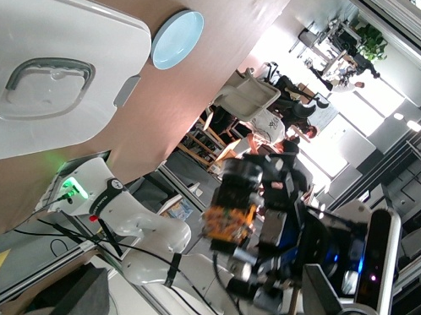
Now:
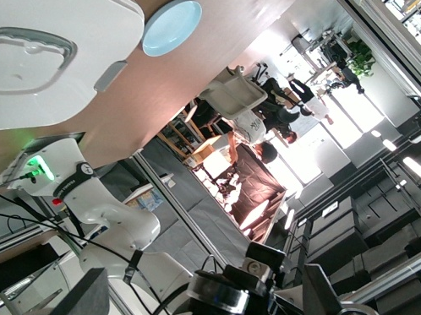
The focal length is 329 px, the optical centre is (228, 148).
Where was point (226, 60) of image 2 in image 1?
[235, 63]
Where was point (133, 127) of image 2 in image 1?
[154, 140]
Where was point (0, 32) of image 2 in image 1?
[30, 63]
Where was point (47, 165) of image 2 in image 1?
[81, 185]
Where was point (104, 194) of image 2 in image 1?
[136, 205]
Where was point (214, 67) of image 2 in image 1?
[223, 72]
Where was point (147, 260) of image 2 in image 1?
[186, 261]
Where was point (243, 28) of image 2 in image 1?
[246, 30]
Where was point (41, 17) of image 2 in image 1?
[61, 45]
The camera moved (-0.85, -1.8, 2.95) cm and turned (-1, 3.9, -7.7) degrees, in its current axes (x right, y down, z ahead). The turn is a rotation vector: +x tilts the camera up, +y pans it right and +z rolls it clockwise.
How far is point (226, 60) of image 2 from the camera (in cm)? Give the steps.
Match in image 1: (235, 63)
Lens distortion: small
Without the rotation = (235, 63) rotated by (1, -3.9, 7.7) degrees = (224, 57)
Parallax in y = 57 − 60 = -3 px, too small to triangulate
Depth by eye ≈ 136.5 cm
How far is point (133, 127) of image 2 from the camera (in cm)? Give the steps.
Match in image 1: (154, 140)
Lens distortion: small
Without the rotation = (154, 140) rotated by (1, -3.9, 7.7) degrees = (132, 123)
Parallax in y = 123 − 127 = -4 px, too small to triangulate
Depth by eye ≈ 125.1 cm
